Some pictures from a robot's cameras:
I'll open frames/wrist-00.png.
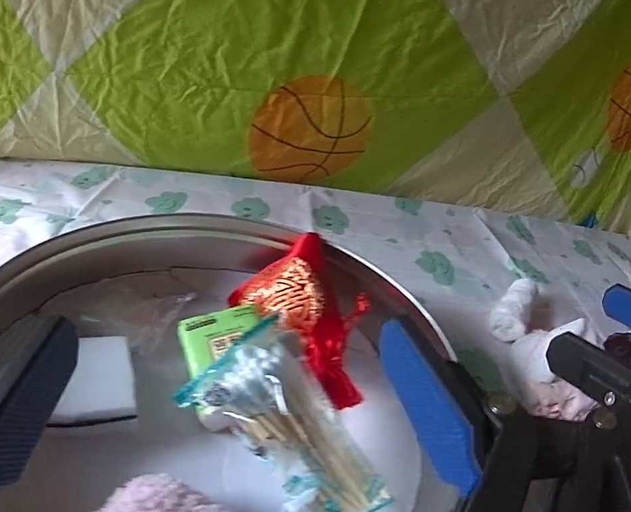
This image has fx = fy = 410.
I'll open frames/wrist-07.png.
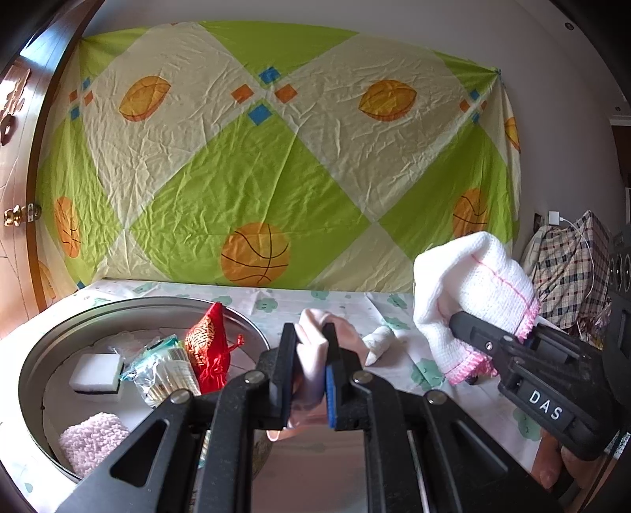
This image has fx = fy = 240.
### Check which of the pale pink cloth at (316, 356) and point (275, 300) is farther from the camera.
Point (275, 300)

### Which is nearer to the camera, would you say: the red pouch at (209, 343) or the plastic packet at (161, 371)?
The plastic packet

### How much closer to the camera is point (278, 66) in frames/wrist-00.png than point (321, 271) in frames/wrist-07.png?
120 mm

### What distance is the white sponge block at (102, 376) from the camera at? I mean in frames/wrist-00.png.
187 mm

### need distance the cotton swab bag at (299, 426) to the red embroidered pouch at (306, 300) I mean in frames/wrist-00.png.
88 mm

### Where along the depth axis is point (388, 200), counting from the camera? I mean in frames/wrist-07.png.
484 mm

